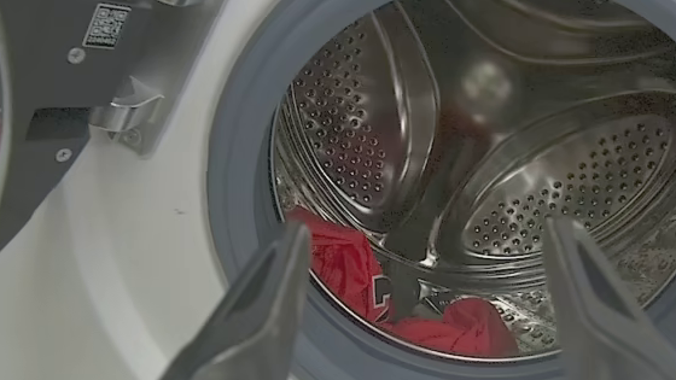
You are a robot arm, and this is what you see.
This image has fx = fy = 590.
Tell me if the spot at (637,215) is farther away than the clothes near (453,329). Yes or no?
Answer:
yes
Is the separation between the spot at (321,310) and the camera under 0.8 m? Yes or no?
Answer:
yes
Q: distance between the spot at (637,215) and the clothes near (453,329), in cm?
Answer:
33.6 cm
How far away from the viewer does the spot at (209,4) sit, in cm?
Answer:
32.3 cm
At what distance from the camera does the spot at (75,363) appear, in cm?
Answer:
42.4 cm
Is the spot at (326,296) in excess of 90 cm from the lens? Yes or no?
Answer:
no
